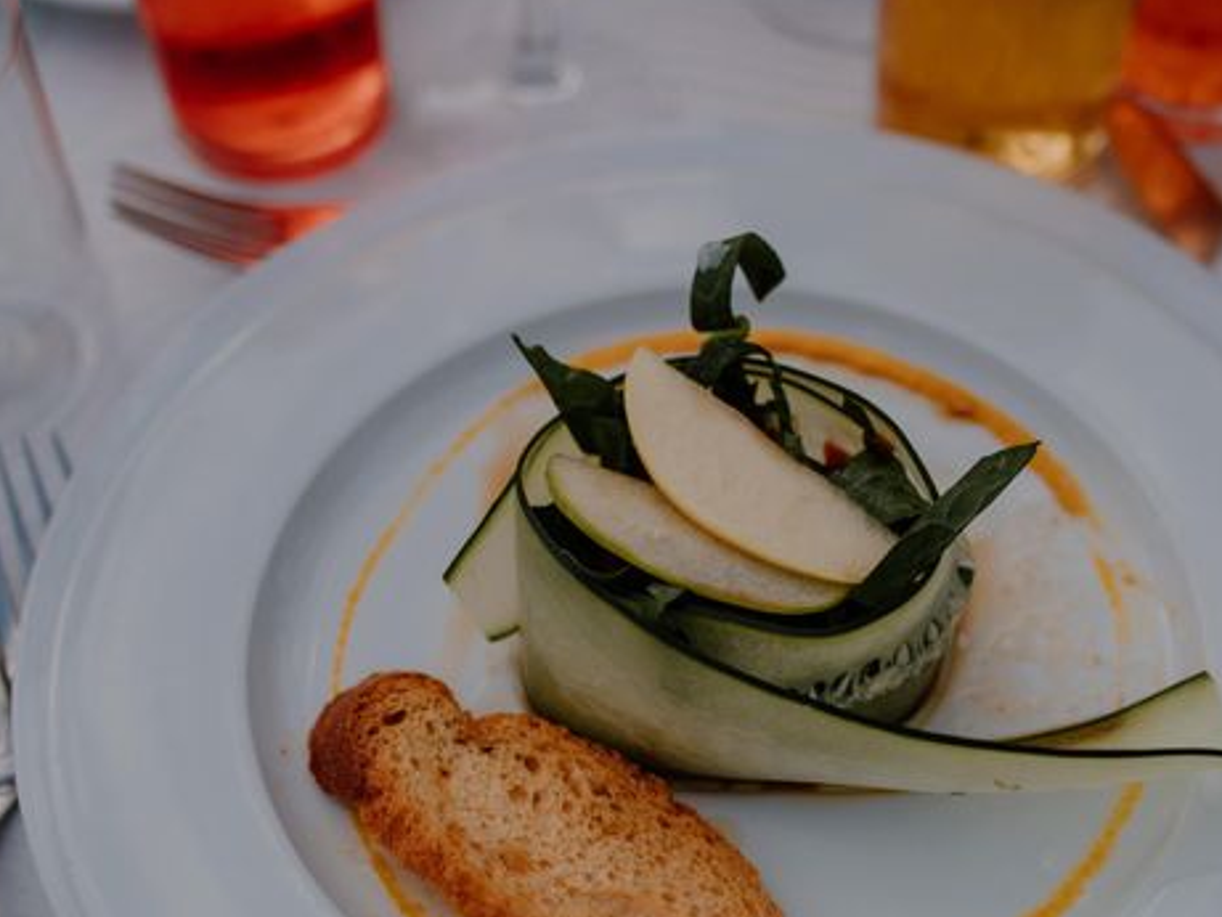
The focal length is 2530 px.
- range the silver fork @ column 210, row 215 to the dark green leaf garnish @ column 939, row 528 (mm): 233
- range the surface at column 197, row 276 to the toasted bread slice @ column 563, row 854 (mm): 206
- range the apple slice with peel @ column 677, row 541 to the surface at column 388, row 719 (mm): 70
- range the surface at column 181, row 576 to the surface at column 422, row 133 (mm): 182
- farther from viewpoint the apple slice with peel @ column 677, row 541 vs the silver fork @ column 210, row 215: silver fork
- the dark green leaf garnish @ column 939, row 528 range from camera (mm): 485
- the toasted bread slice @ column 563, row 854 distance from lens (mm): 495
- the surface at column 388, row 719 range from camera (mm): 514
